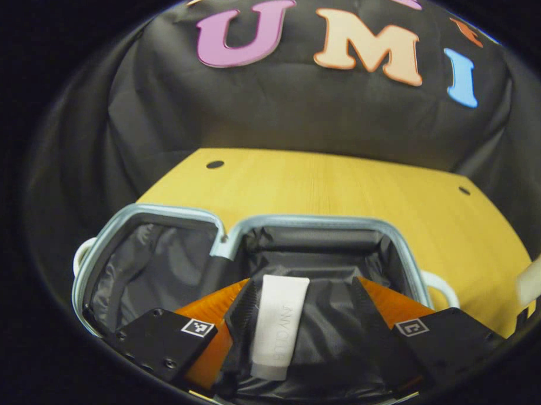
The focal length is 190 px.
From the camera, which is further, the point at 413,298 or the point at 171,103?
the point at 171,103

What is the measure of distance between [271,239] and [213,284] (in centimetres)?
11.1

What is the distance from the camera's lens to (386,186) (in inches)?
17.23

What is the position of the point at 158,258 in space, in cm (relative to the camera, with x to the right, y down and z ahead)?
(-17.7, 9.4, 24.1)

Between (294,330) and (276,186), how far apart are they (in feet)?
1.17

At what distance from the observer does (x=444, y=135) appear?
1.374ft

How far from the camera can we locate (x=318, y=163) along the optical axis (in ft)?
1.79

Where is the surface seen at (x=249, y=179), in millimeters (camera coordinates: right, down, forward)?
(-54, -67, 483)

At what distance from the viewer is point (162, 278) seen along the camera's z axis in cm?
21.4

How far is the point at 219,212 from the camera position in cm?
38.2

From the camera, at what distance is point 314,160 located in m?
0.57

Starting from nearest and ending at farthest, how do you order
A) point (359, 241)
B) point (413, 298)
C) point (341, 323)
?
point (413, 298) < point (341, 323) < point (359, 241)

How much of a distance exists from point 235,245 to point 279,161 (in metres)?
0.40

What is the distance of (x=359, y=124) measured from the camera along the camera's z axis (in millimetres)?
499

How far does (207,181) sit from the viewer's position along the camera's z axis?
489 mm

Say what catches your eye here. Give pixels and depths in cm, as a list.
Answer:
- white squeeze tube [279,325]: 17.1 cm
- open light-blue hard-shell suitcase [315,222]: 23.9 cm

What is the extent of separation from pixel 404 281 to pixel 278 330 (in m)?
0.16
